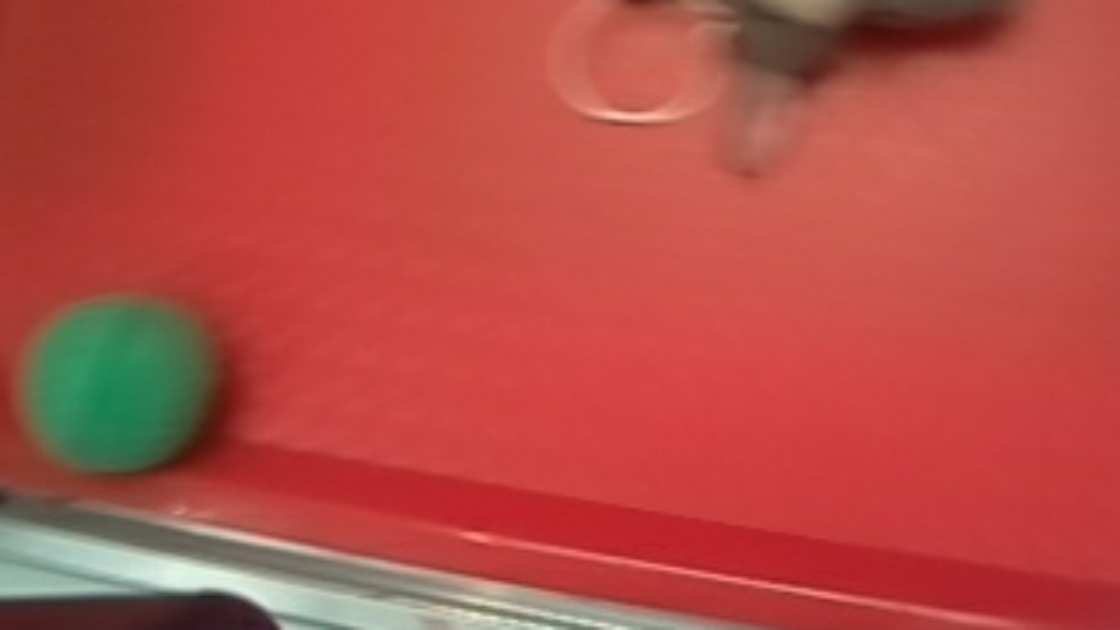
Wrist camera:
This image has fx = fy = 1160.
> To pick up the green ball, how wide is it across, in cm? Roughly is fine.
4 cm
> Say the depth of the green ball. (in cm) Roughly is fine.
26 cm
